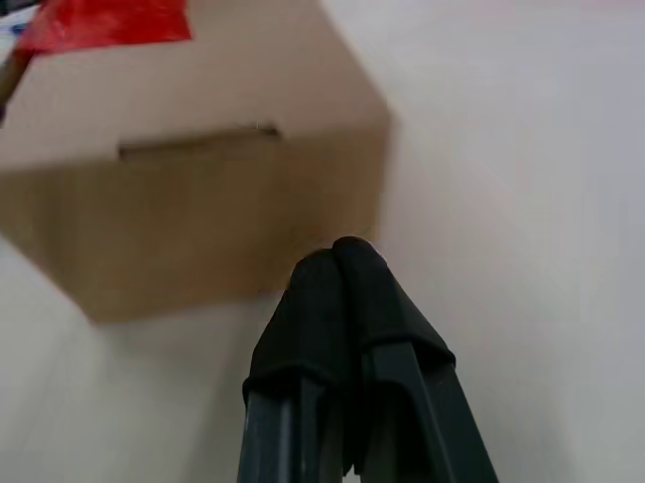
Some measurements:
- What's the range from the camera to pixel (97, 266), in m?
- Looks like 0.094m.
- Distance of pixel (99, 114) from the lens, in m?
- It's about 0.082m away.
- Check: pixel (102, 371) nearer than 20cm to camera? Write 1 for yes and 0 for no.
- 1
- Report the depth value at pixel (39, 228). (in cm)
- It's roughly 8.1cm from the lens.
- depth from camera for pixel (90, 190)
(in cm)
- Close to 7.8cm.
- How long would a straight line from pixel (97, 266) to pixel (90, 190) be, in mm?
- Estimated: 25mm.
